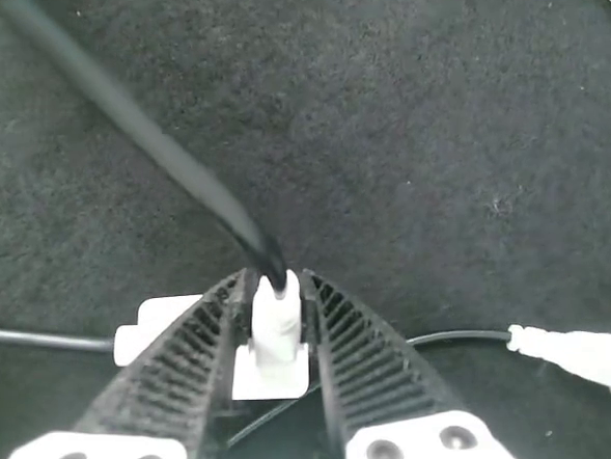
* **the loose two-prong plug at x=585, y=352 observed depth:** 138 mm
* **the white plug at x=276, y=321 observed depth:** 118 mm
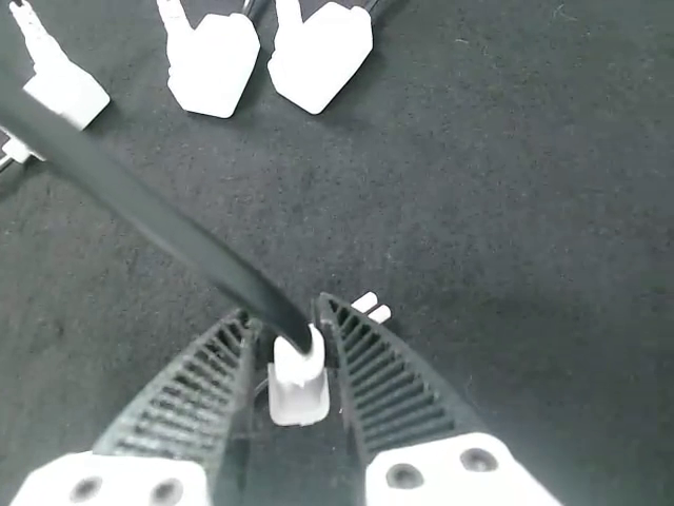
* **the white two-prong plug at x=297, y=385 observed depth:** 113 mm
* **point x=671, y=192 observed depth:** 192 mm
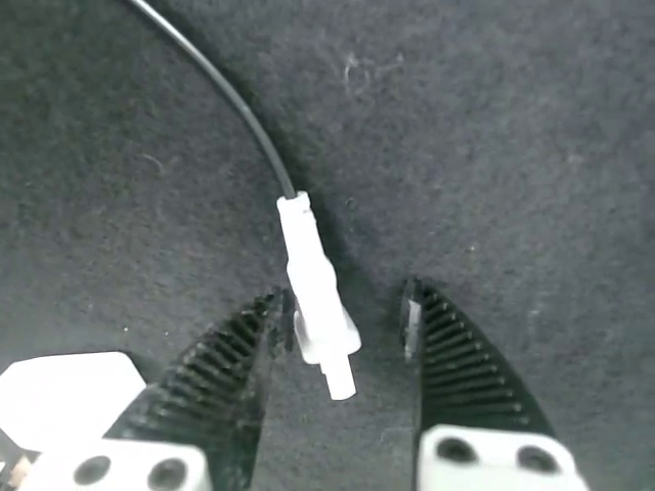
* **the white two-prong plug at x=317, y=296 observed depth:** 111 mm
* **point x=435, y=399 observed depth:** 89 mm
